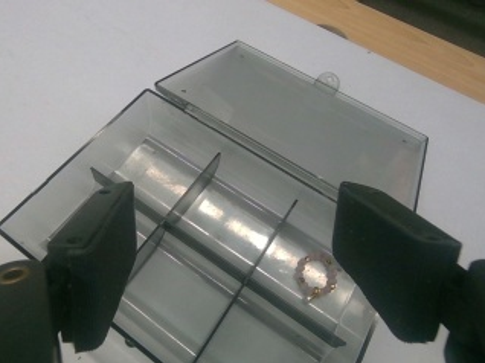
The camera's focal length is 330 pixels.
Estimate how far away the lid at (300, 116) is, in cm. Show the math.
Real size ≈ 20.1 cm
Endpoints: (203, 59), (418, 186)
Apparent size = √((418 − 203)² + (186 − 59)²) = 250 px
Distance = focal length × real size ÷ apparent size = 330 × 20.1 ÷ 250 = 26.5 cm
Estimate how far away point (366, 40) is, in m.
0.332
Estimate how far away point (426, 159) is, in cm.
25.8
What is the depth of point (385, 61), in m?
0.308
